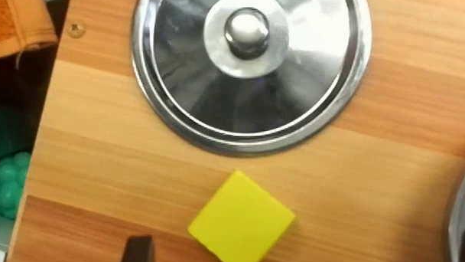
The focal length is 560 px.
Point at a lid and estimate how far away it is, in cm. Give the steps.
Location: (252, 41)
Edge pixels: (132, 38), (370, 38)
Span in the image = 370 - 132 = 238 px
Physical span ~ 10.7 cm
Distance = focal length * physical span / span in the image = 560 * 10.7 / 238 = 25.2 cm
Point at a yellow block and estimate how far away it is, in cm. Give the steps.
Location: (241, 223)
Edge pixels: (215, 254), (267, 192)
Span in the image = sqrt((267 - 215)**2 + (254 - 192)**2) = 81 px
Physical span ~ 3.4 cm
Distance = focal length * physical span / span in the image = 560 * 3.4 / 81 = 23.5 cm
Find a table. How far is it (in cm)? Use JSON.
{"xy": [382, 176], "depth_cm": 25.4}
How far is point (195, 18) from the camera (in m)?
0.26
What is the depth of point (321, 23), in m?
0.25
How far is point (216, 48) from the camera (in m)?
0.26
